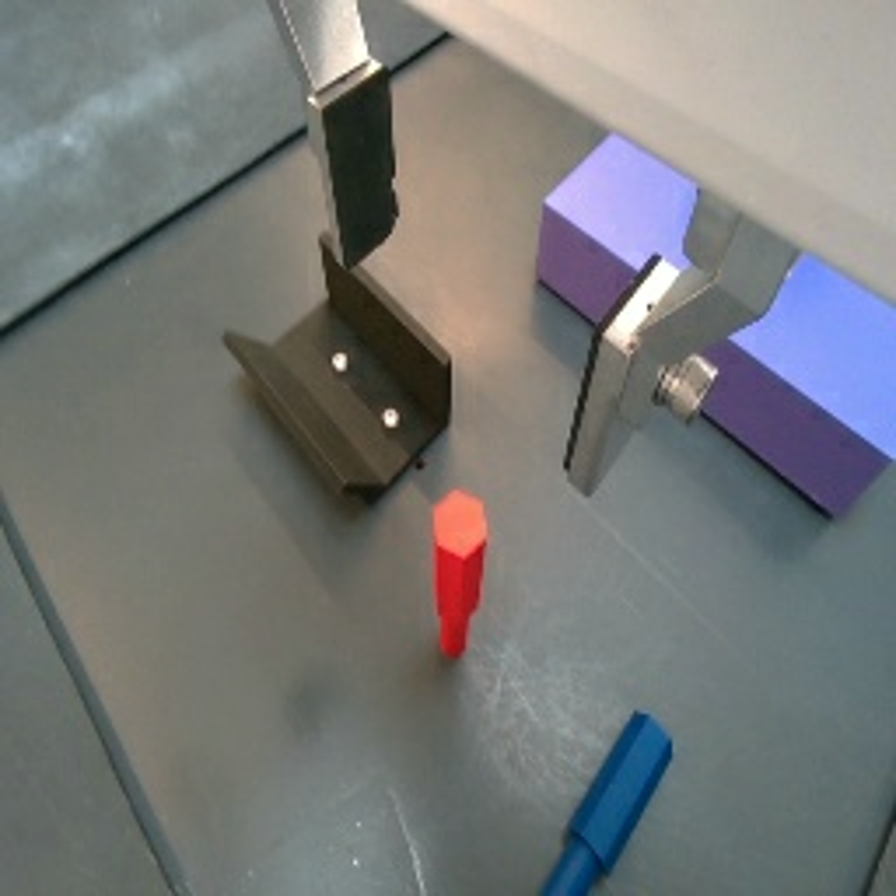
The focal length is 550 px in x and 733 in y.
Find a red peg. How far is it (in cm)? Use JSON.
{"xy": [460, 519], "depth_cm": 21.6}
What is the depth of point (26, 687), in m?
0.265
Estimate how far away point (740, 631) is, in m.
0.299
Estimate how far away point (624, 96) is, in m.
0.073
